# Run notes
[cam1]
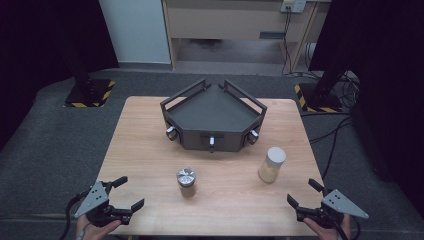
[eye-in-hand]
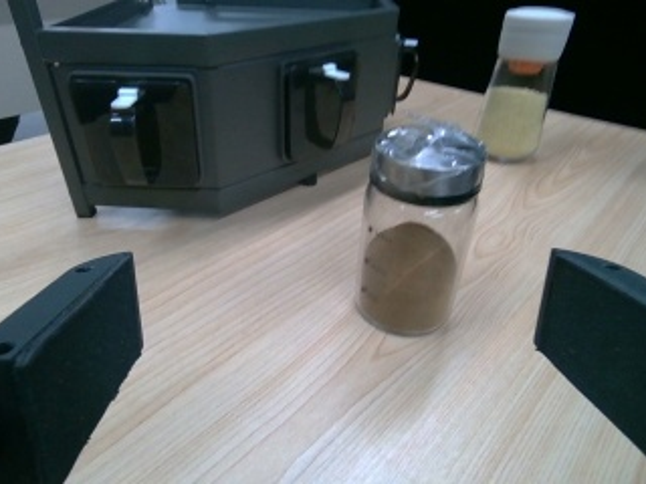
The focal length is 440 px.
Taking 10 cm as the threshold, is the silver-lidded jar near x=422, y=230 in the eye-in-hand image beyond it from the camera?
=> yes
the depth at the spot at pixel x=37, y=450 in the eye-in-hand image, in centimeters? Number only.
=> 6.0
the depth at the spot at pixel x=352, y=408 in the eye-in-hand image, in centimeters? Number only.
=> 23.1
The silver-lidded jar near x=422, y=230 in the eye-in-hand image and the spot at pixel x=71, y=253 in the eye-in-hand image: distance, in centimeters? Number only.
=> 26.6
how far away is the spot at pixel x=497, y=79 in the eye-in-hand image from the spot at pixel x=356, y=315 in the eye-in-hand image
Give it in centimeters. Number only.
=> 34.3
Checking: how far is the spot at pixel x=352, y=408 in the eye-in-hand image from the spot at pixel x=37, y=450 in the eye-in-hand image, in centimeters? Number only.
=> 18.9
